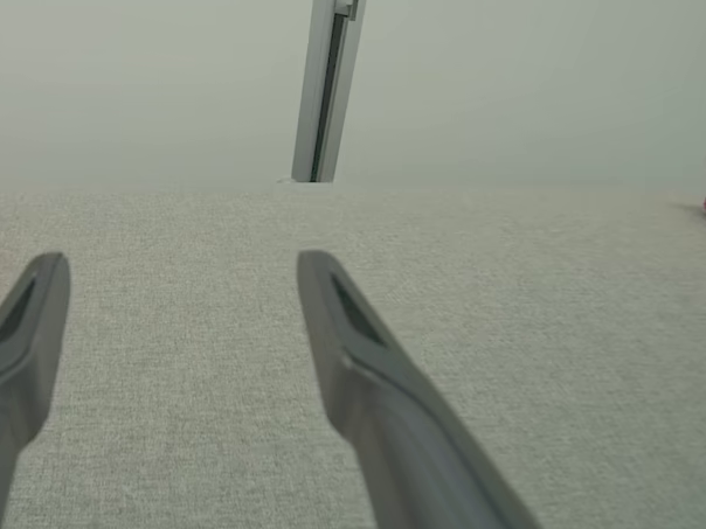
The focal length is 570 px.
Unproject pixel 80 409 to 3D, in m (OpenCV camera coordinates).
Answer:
(-0.118, 0.065, 0.236)

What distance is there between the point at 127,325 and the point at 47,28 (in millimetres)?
546

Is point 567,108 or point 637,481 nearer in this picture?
point 637,481

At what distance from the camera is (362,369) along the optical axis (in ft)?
0.27

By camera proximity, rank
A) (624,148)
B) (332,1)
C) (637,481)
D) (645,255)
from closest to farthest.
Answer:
(637,481) → (645,255) → (332,1) → (624,148)

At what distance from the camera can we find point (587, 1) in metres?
0.82

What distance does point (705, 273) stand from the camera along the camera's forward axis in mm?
455

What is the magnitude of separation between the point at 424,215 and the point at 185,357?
0.26 meters

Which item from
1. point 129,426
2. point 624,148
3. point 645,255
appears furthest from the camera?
point 624,148

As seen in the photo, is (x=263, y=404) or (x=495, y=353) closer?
(x=263, y=404)

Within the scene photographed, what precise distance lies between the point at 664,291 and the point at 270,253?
24.8 cm

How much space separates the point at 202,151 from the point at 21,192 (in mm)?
392

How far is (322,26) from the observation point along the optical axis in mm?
750

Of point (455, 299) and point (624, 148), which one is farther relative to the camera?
point (624, 148)

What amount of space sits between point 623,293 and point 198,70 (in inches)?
21.90

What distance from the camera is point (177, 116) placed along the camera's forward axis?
747mm

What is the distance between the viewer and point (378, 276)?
374mm

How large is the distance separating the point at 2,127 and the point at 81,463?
2.106 ft

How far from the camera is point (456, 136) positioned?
2.859 feet

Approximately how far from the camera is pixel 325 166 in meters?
0.85

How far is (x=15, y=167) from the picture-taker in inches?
28.01

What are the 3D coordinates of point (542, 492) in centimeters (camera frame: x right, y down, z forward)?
(7.3, 9.1, 26.0)

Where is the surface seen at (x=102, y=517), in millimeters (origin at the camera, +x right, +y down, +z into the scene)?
(-91, 95, 201)
